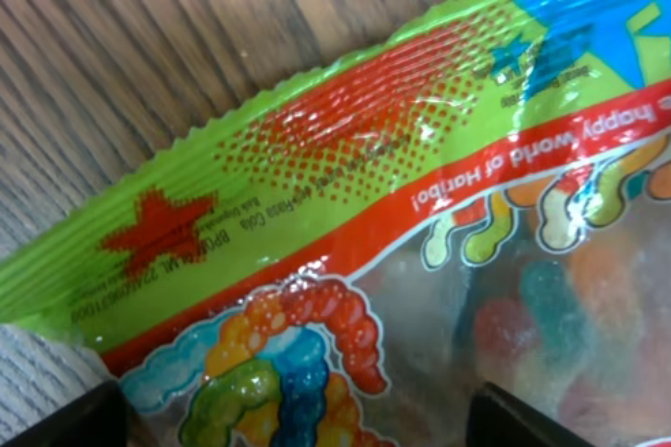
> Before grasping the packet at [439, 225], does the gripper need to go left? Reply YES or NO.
NO
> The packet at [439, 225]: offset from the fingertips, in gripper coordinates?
3.0 centimetres right, 3.6 centimetres up, 1.4 centimetres forward
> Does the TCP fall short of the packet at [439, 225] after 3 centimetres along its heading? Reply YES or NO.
NO
